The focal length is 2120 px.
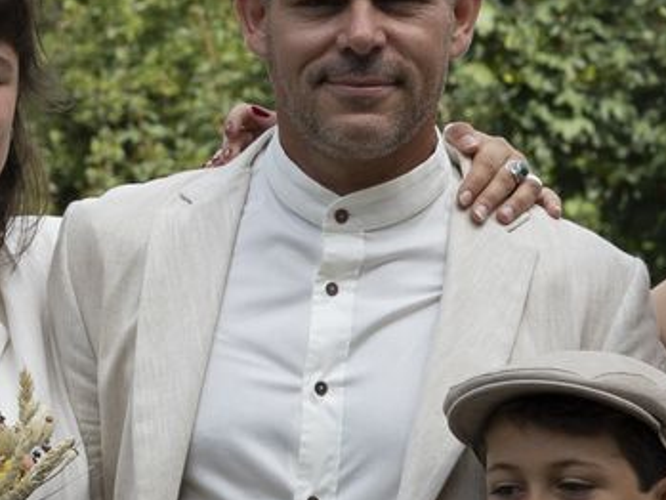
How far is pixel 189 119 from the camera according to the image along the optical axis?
36.2 feet

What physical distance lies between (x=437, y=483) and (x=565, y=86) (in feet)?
20.2

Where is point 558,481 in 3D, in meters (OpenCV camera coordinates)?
(0.42, 0.44, 3.98)

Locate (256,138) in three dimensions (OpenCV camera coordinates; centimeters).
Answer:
(-18, -26, 497)

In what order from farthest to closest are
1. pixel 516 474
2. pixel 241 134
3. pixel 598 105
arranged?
pixel 598 105 → pixel 241 134 → pixel 516 474

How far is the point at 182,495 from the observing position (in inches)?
171

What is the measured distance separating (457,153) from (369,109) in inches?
15.9

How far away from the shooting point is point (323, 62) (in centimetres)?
434

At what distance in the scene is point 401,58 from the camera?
4.32 m

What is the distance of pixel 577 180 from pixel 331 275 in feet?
19.9

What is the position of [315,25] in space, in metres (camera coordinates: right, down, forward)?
(-0.04, -0.46, 4.36)

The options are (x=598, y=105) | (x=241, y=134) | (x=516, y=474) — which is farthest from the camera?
(x=598, y=105)

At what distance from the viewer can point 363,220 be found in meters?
4.49

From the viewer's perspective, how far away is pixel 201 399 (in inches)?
172

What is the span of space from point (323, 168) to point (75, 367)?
686 mm

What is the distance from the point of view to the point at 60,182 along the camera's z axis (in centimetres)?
1283

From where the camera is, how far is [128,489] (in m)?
4.33

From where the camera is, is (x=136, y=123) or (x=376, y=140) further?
(x=136, y=123)

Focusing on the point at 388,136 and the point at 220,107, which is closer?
the point at 388,136

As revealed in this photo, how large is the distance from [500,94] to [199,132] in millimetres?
1770

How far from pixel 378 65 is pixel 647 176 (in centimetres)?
607

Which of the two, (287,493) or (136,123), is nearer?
(287,493)

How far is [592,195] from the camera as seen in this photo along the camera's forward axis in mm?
10365
